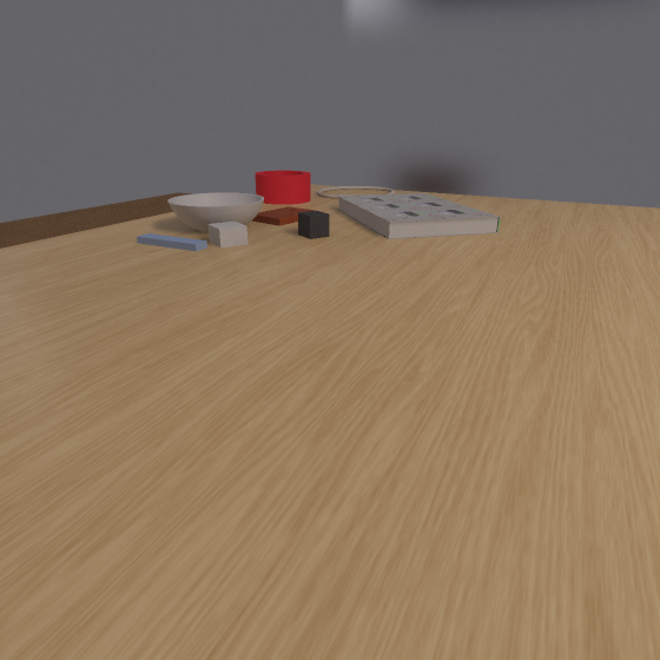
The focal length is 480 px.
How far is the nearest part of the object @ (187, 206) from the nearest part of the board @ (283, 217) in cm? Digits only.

1.5

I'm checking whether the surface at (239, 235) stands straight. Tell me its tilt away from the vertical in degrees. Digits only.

0

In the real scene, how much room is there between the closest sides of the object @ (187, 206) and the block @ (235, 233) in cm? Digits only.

1.2

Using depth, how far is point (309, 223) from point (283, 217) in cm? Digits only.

9.9

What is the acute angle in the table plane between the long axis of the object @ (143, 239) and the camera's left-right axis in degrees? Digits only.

25

